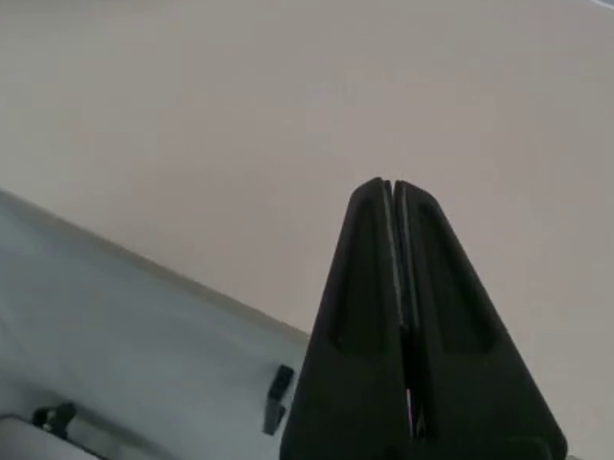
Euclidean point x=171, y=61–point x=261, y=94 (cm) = 7
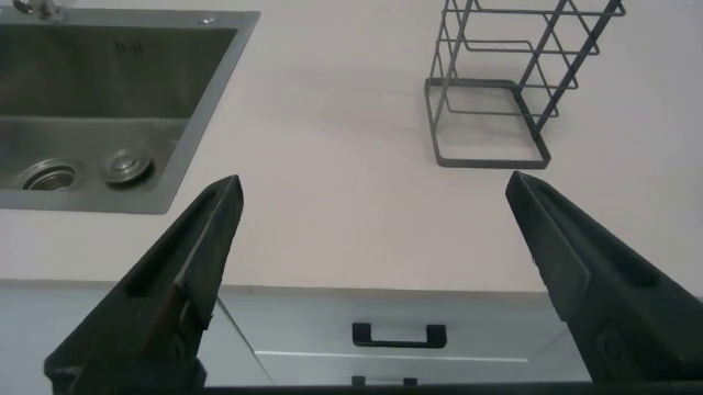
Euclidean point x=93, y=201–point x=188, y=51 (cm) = 33
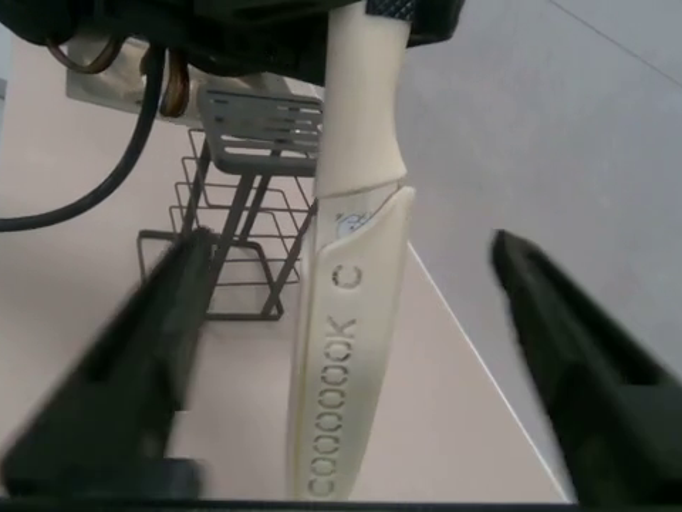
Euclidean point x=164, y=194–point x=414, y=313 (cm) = 36
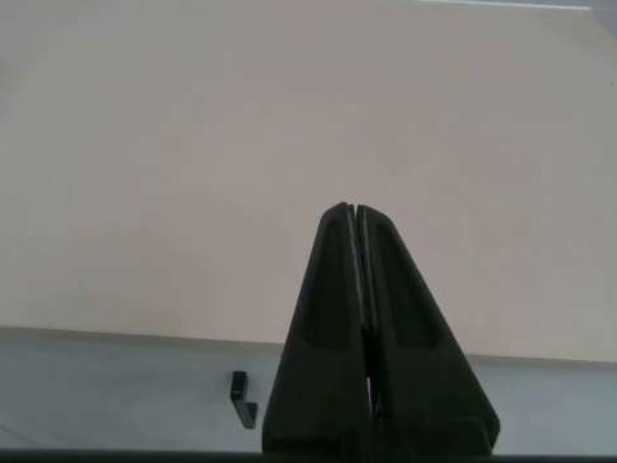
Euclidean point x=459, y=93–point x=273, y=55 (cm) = 21
